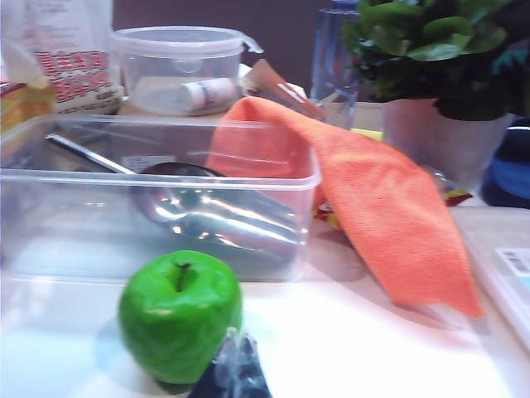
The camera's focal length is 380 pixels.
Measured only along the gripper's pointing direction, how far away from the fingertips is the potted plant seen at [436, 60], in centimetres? about 26.9 centimetres
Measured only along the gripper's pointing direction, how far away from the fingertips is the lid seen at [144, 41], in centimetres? about 37.5 centimetres
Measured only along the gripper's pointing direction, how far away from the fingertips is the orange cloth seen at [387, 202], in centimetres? about 20.8 centimetres
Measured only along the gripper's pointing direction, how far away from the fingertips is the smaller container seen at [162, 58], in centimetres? about 37.2 centimetres
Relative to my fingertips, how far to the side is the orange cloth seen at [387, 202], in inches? 4.1 inches right
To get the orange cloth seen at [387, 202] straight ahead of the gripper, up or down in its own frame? down
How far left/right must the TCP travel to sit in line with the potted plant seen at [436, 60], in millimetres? 142 millimetres right
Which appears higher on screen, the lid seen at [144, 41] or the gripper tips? the lid seen at [144, 41]
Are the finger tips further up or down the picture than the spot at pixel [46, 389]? up
